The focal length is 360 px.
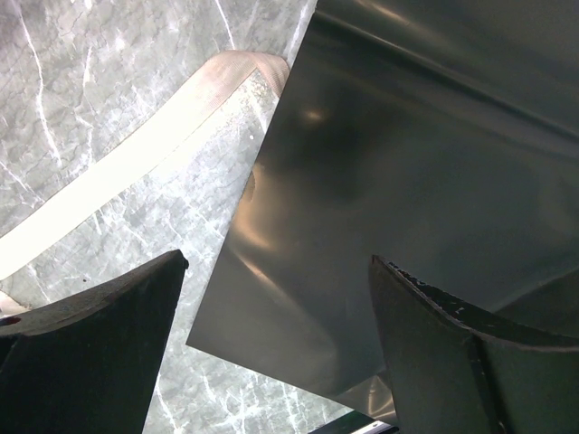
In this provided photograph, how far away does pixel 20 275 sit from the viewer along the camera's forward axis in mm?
275

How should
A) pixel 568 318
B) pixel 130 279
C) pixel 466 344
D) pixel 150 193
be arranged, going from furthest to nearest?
pixel 568 318
pixel 150 193
pixel 130 279
pixel 466 344

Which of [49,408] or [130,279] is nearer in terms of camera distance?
[49,408]

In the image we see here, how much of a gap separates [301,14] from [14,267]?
0.922 feet

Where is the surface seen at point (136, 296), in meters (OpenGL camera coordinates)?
(-0.045, -0.023, -0.105)

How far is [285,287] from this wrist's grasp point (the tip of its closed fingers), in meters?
0.131

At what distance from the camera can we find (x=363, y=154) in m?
0.243

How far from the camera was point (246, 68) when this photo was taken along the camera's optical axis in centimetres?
22.7

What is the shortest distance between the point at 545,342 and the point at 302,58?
0.208m

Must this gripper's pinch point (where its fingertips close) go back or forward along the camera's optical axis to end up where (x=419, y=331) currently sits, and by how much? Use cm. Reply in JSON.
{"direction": "back", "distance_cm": 5.6}

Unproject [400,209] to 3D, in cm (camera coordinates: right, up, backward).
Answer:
(8.1, 0.7, -25.5)

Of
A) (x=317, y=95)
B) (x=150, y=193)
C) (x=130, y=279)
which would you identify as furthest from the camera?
(x=150, y=193)

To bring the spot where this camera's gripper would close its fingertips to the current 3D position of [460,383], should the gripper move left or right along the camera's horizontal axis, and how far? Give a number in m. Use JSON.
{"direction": "right", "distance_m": 0.041}

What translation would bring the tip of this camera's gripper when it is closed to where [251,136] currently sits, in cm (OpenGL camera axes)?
(-1.9, 7.4, -9.1)

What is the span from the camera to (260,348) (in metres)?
0.294

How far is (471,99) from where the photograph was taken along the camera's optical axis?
0.759ft

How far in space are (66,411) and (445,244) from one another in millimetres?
251

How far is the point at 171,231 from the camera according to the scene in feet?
0.861

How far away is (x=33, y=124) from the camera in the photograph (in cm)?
23.9

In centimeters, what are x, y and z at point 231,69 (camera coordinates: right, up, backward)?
(-3.7, 9.7, -22.8)

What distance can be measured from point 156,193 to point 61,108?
0.270ft

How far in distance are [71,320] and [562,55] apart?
11.56 inches

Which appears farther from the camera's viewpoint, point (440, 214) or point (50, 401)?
point (440, 214)

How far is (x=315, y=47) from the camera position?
8.76 inches

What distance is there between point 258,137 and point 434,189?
0.129m

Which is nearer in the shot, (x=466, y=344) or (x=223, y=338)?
(x=466, y=344)

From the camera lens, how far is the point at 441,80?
0.228 meters
